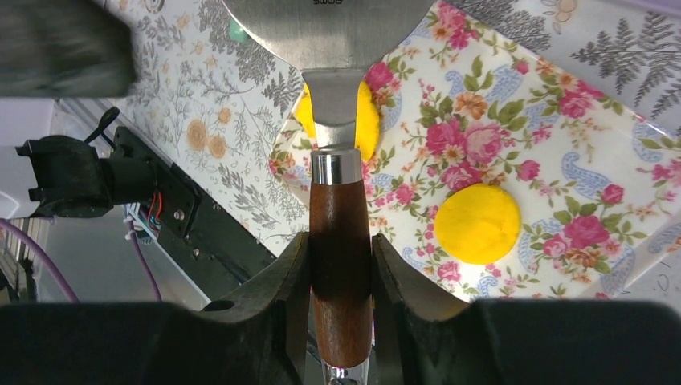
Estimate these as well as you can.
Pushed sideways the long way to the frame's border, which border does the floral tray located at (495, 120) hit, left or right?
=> left
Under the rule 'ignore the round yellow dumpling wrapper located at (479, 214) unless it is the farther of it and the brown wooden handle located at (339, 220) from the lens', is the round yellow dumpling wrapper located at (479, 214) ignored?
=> no
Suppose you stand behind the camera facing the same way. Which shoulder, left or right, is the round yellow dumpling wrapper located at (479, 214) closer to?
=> right
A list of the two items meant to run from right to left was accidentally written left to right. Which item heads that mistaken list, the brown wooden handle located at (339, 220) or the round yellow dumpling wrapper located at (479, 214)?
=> the brown wooden handle
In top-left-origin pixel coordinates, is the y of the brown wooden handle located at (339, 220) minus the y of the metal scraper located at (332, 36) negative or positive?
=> positive
